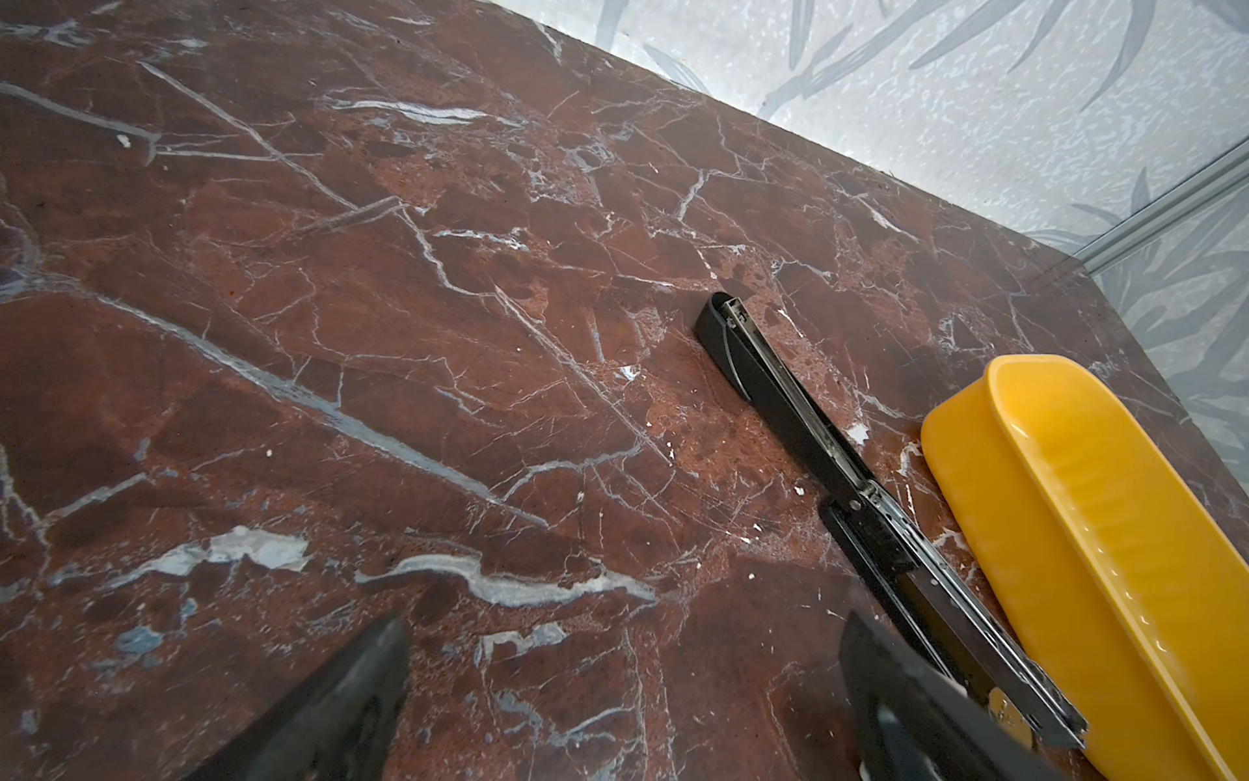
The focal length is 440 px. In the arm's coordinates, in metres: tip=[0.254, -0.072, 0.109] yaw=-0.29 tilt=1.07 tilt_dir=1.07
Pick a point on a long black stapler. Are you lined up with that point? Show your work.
Long black stapler: pixel (810, 433)
Where the gripper would land if lowered straight down: (527, 665)
Gap right in the picture ≈ 0.150 m
Gap up in the picture ≈ 0.108 m
Picture right, in the arm's axes = (cos(yaw), sin(yaw)) = (cos(-0.29), sin(-0.29)) = (0.958, -0.286)
Picture up, in the arm's axes = (-sin(yaw), cos(yaw)) = (0.286, 0.958)
Move = gap right × picture right + gap up × picture up = 0.150 × (0.958, -0.286) + 0.108 × (0.286, 0.958) = (0.175, 0.061) m
Target = tip + move = (0.254, -0.072) + (0.175, 0.061) = (0.429, -0.011) m
Distance to move = √(0.175² + 0.061²) = 0.185 m
Lined up (within 0.02 m)? 0.185 ≥ 0.02, so no
